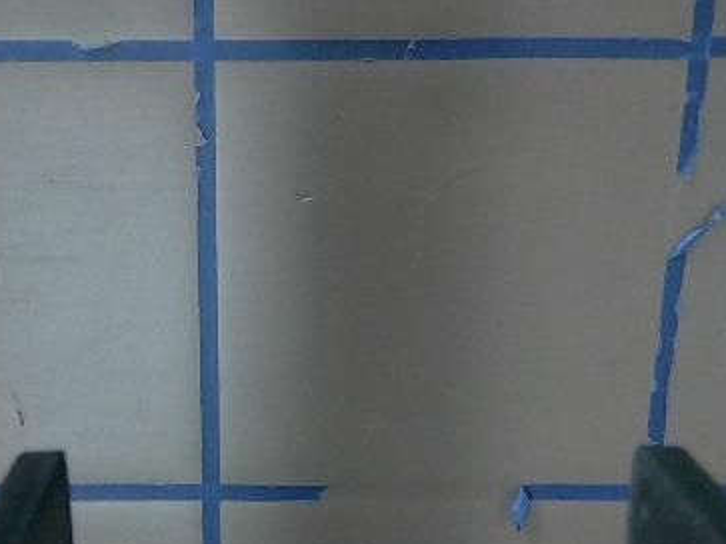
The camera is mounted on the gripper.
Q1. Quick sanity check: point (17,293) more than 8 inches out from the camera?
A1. yes

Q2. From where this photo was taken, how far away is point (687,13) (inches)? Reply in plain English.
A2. 17.9 inches.

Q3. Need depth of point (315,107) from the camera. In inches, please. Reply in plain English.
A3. I'd say 17.9 inches.

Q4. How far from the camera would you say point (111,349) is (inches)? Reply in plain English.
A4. Its depth is about 18.8 inches.

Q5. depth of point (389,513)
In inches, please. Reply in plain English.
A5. I'd estimate 20.4 inches.

